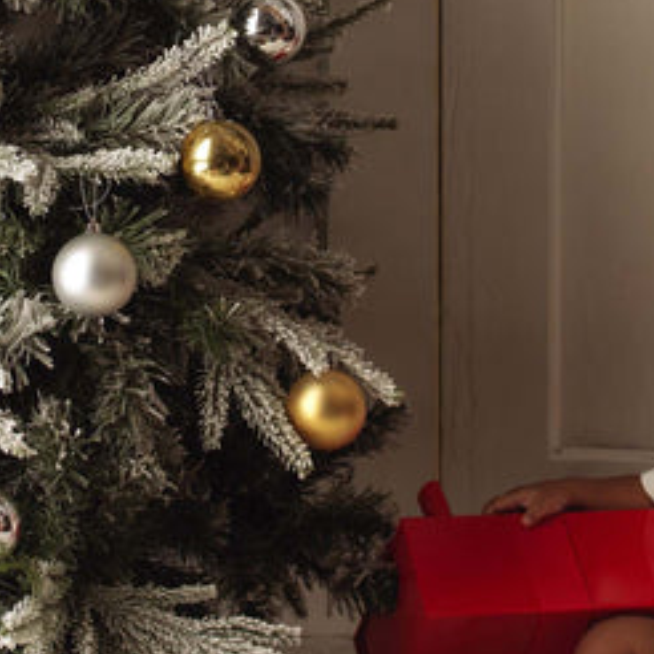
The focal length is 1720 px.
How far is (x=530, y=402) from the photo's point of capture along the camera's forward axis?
1.90 metres

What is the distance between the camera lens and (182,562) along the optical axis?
1.59 m

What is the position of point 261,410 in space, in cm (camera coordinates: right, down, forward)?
(-5, 6, 135)

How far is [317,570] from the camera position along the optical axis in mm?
1532

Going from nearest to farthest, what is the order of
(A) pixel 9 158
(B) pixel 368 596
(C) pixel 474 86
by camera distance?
(A) pixel 9 158
(B) pixel 368 596
(C) pixel 474 86

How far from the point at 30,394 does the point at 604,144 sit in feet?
2.55

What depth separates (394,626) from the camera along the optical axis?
1544 mm

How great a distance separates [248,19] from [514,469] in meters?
0.72

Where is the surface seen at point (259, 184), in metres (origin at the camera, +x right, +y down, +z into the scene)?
(-0.06, -0.12, 1.50)

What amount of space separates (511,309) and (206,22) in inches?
25.1

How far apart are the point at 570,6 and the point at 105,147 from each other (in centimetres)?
73

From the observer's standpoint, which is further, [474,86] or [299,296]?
[474,86]

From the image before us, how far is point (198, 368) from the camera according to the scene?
1415 mm

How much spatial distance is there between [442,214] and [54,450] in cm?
71

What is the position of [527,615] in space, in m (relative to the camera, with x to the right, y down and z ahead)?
(0.17, 0.25, 1.50)

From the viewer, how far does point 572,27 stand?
1868 mm

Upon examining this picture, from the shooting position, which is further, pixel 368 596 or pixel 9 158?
pixel 368 596

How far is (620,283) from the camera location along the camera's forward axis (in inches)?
74.3

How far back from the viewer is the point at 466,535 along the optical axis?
1.55 metres

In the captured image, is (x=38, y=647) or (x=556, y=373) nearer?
(x=38, y=647)

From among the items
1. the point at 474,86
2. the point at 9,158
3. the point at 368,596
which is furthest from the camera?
the point at 474,86

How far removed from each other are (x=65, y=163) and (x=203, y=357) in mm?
198

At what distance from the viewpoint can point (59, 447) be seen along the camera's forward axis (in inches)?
51.5
